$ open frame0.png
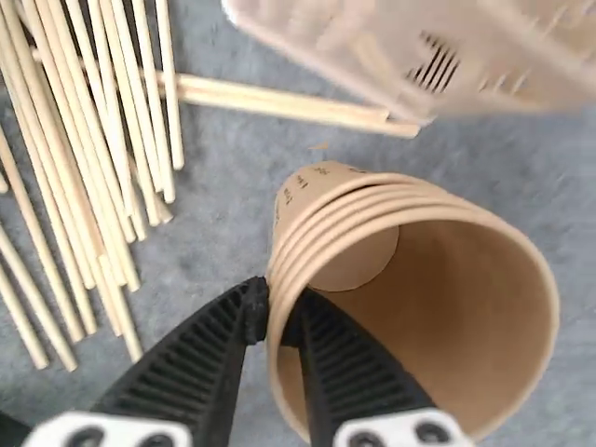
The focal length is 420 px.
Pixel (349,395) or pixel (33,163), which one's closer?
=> pixel (349,395)
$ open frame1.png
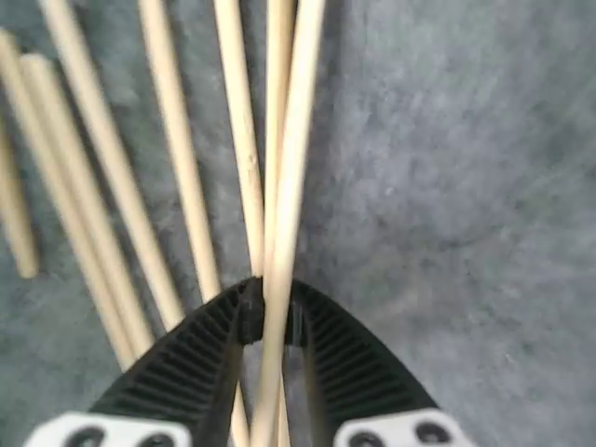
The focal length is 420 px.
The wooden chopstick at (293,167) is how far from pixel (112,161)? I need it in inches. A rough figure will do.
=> 2
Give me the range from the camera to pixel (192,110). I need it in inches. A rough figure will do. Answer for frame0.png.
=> 9
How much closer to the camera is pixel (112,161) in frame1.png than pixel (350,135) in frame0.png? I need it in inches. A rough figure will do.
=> 5
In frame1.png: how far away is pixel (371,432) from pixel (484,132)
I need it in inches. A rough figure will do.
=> 3
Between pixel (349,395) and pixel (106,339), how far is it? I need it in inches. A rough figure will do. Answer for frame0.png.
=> 9
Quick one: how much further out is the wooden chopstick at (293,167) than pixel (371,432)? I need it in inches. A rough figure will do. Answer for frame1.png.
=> 1
